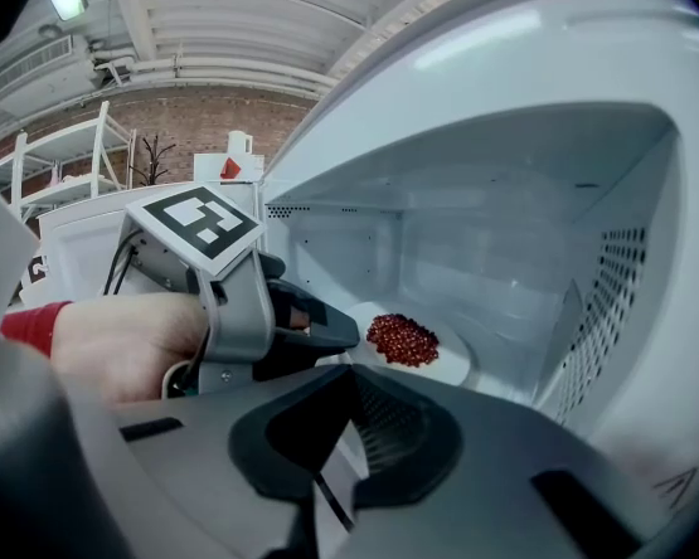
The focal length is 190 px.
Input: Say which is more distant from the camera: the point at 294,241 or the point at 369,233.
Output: the point at 369,233
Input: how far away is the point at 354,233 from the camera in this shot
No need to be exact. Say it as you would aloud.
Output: twenty-eight centimetres
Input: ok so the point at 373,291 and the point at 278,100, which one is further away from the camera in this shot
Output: the point at 278,100
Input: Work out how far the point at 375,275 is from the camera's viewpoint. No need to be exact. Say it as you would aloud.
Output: thirty-three centimetres
